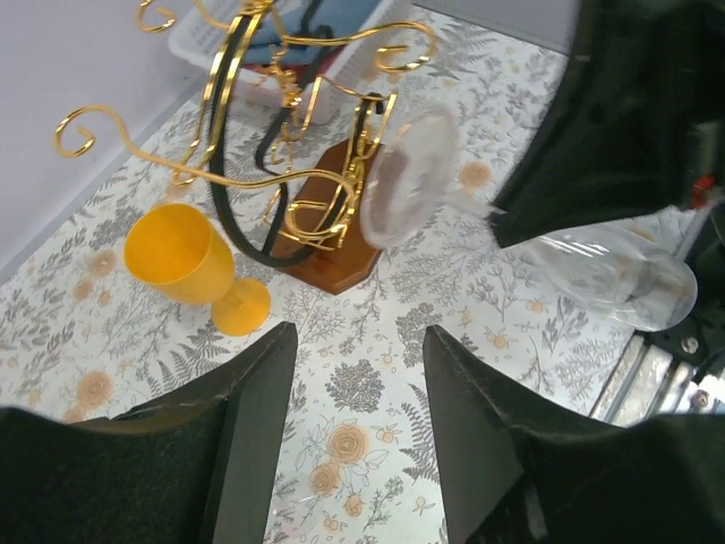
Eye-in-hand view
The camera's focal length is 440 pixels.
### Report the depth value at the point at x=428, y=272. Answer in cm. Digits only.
51.7

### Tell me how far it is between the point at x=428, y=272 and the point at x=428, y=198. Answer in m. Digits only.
0.325

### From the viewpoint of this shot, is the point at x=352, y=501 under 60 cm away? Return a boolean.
true

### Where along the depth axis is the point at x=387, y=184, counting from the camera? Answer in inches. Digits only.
8.3

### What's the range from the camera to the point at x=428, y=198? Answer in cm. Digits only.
19.7

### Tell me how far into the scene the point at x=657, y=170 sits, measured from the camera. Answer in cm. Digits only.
18.7

